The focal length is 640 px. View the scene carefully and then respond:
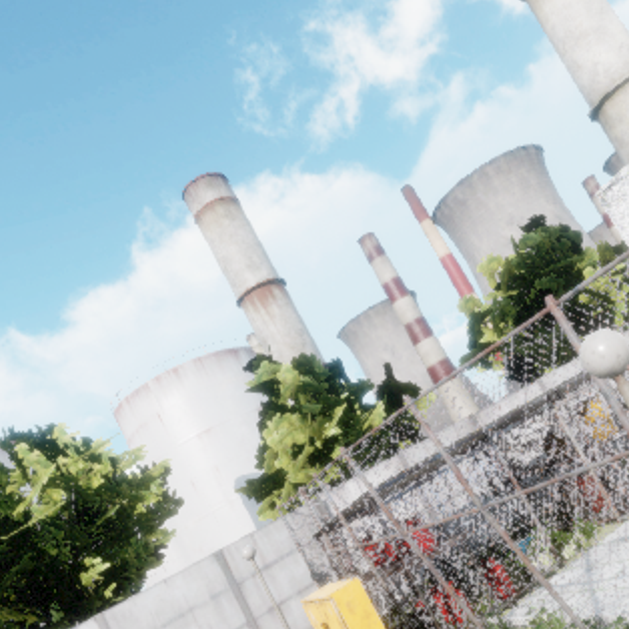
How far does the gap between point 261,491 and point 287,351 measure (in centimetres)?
4960

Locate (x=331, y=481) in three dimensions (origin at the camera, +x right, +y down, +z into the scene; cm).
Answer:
(60, 526, 1937)

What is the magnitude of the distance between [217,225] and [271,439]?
56.9 metres

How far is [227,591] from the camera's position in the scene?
15261 millimetres

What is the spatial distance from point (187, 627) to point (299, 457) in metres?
5.15

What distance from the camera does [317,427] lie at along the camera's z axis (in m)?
18.9

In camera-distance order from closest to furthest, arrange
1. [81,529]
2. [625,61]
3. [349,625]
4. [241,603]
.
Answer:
1. [349,625]
2. [241,603]
3. [81,529]
4. [625,61]

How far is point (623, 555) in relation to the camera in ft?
34.8

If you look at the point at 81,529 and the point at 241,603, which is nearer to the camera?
the point at 241,603

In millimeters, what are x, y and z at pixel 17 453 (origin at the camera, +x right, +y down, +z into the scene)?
(-7902, 3913, 18050)

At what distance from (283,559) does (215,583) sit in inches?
69.4

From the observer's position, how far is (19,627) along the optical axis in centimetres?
1751

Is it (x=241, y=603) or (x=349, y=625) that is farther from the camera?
(x=241, y=603)

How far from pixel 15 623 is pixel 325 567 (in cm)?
814

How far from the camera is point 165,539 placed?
21798 millimetres

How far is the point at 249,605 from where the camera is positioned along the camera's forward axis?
15.3 meters

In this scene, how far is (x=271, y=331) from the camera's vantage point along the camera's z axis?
69802 mm

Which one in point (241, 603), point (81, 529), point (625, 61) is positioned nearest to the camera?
point (241, 603)

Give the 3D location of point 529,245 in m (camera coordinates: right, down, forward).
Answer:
(9.24, -2.78, 26.78)

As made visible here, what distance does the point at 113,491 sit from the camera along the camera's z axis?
1835 cm

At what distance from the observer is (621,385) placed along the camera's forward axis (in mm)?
3850

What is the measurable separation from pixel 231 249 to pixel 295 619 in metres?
59.5
